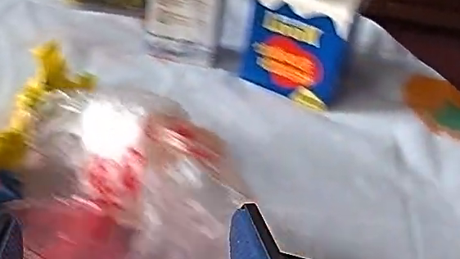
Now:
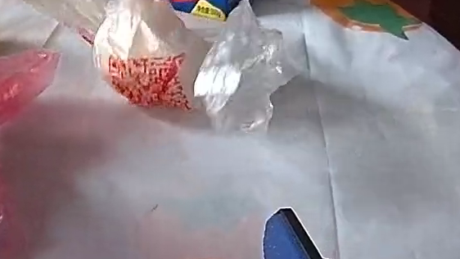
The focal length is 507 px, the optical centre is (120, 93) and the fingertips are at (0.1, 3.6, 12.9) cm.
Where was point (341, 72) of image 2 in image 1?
[431, 185]
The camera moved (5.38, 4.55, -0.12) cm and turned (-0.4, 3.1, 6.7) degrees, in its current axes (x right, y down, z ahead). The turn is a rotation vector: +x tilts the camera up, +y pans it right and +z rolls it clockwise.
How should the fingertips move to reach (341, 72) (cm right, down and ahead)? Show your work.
In image 1: (431, 185)
Lens distortion: too large to triangulate
Depth by eye ≈ 28.3 cm
Right of the camera ≈ 13.3 cm
Down from the camera ≈ -1.3 cm
Offset = (right, down, depth) − fingertips = (13.3, -1.3, 28.3) − (0.1, 3.6, 12.9) = (13.2, -4.9, 15.4) cm
Between the fingers? no
